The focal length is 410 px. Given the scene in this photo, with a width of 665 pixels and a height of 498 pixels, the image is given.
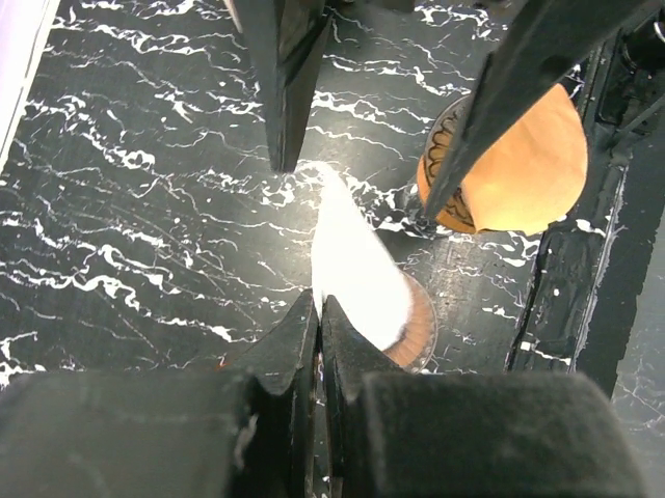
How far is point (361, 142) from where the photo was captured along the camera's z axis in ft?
1.70

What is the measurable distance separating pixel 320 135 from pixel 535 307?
342mm

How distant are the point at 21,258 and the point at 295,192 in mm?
375

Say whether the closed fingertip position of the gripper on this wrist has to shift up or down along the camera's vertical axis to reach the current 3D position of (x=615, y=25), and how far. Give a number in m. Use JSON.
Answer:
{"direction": "up", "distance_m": 0.073}

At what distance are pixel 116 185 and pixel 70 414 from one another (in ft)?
1.87

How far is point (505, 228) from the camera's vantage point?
0.28 metres

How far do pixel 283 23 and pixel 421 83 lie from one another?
43.8cm

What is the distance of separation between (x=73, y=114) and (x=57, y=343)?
30.5 centimetres

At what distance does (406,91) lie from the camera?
1.698 feet

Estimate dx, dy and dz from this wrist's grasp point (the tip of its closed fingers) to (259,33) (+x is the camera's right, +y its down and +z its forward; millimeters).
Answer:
(-19, -89, -19)

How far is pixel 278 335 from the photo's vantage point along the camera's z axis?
0.320ft

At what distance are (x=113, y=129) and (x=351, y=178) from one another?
0.32 metres

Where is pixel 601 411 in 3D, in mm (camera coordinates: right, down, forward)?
(22, 13, 32)

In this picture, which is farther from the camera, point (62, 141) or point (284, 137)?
point (62, 141)

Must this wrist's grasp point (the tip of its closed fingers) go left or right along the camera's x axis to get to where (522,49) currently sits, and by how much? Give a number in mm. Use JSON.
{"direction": "right", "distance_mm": 55}

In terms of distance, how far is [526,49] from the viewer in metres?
0.11

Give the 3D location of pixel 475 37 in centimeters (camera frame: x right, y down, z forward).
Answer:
(19.3, -27.4, 51.7)

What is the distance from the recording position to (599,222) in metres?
0.49

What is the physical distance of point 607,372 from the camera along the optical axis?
1.583 feet

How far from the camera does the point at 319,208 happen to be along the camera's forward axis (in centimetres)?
51.4

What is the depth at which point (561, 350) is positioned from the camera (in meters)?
0.49

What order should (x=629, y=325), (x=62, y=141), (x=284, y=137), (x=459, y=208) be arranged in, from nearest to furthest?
(x=284, y=137) < (x=459, y=208) < (x=629, y=325) < (x=62, y=141)

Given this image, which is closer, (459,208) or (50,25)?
(459,208)

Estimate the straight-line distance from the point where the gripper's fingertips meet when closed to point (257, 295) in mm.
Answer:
375

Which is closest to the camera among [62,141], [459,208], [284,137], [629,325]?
[284,137]

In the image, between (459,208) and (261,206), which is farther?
(261,206)

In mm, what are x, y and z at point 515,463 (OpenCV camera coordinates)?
(14, 15, 29)
